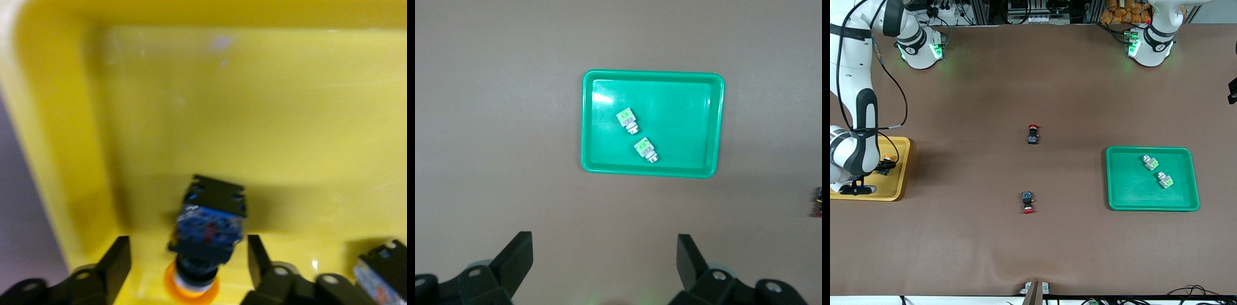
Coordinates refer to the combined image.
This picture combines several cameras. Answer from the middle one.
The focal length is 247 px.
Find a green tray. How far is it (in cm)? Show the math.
Pixel: (688, 126)
Opposite edges: (581, 121), (721, 126)
Apparent size = sqrt((721 - 581)**2 + (126 - 121)**2) = 140 px
Physical size ~ 33.9 cm
Depth = focal length * physical size / apparent size = 247 * 33.9 / 140 = 59.8 cm
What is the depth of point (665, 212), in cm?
65.8
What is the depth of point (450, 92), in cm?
63.6
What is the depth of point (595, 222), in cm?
67.3
